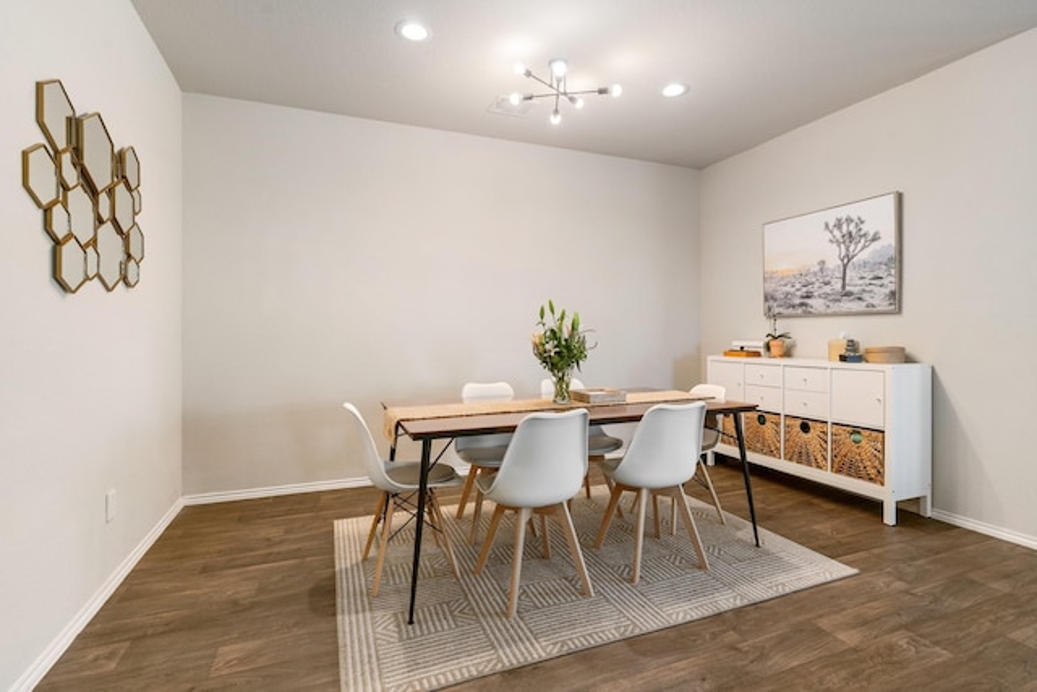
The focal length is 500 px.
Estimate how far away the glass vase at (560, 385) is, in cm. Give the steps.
Edge pixels: (562, 370), (562, 404)
Physical span ≈ 19.1 cm
Span in pixels = 404 - 370 = 34 px
Distance from the camera = focal length * physical span / span in pixels = 500 * 19.1 / 34 = 280.9 cm
